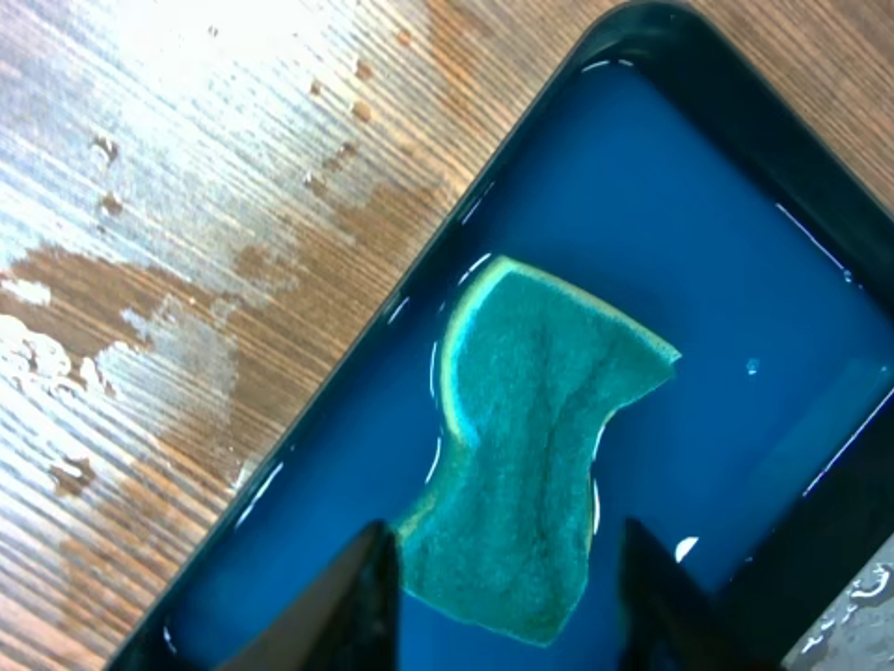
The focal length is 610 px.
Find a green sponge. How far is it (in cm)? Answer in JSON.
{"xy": [550, 360], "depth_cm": 18.5}
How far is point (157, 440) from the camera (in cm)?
20.2
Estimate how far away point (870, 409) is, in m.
0.24
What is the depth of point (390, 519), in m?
0.22
